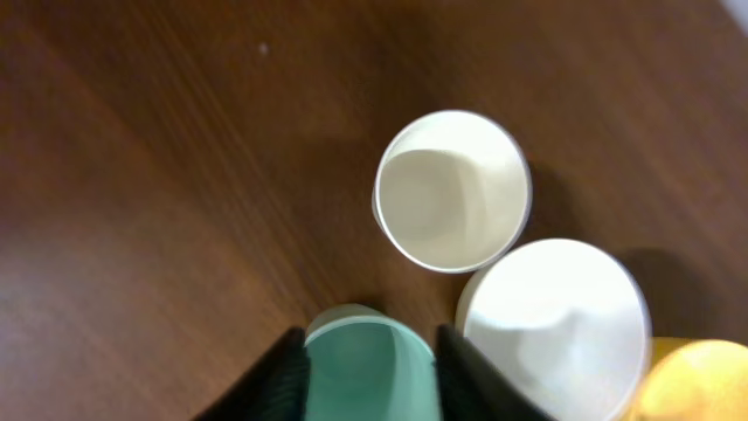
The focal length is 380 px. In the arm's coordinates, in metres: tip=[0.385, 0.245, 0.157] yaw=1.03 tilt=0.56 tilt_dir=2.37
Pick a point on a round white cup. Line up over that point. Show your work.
Round white cup: at (450, 198)
Spot straight below the gripper: (339, 281)
Offset right in the picture ≈ 0.077 m
Offset up in the picture ≈ 0.058 m
Picture right, in the arm's axes = (cos(yaw), sin(yaw)) = (cos(1.03), sin(1.03)) = (0.515, 0.857)
Picture up, in the arm's axes = (-sin(yaw), cos(yaw)) = (-0.857, 0.515)
Move = offset right * picture right + offset up * picture up = 0.077 * (0.515, 0.857) + 0.058 * (-0.857, 0.515) = (-0.010, 0.096) m
New position = tip + move = (0.385, 0.245) + (-0.010, 0.096) = (0.375, 0.341) m
Length of the move = sqrt((-0.010)^2 + 0.096^2) = 0.097 m
Lined up before moving (within 0.02 m)? 0.097 >= 0.02, so no
